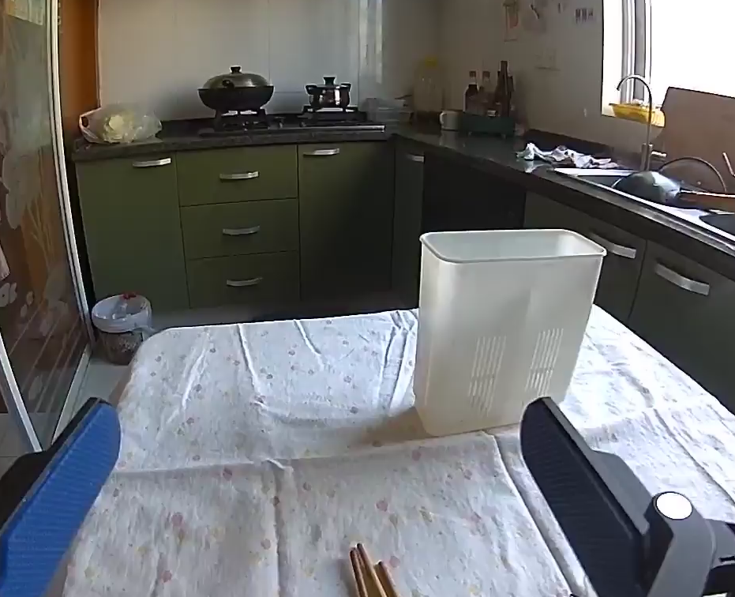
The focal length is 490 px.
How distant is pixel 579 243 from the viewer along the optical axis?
0.39m

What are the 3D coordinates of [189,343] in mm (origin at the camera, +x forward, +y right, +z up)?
(521, -199, -52)

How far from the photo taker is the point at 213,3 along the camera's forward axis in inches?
75.66

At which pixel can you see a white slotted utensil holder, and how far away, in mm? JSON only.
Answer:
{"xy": [505, 326], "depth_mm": 357}

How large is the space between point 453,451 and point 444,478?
2.8 cm

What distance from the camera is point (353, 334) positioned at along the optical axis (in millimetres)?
559

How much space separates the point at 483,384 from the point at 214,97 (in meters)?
1.83

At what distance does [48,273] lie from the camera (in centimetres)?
134.5

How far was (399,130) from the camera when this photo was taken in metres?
1.98

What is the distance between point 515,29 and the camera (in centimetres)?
182.1

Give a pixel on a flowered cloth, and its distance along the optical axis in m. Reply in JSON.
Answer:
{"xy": [244, 382], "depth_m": 0.459}

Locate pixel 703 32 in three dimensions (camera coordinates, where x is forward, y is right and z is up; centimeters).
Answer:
(112.5, 113.3, 82.8)

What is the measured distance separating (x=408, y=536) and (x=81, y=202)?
1.81 meters

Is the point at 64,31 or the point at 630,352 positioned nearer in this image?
the point at 630,352

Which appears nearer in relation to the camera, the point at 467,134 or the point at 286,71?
the point at 467,134

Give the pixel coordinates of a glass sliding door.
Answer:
(7,144)

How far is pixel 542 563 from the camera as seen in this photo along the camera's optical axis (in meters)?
0.28

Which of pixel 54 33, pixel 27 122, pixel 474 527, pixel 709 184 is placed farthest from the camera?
pixel 54 33

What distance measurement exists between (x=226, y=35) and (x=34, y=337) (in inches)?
64.87

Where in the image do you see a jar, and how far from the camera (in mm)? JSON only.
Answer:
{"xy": [122, 322], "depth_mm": 1642}

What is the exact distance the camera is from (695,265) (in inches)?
27.22
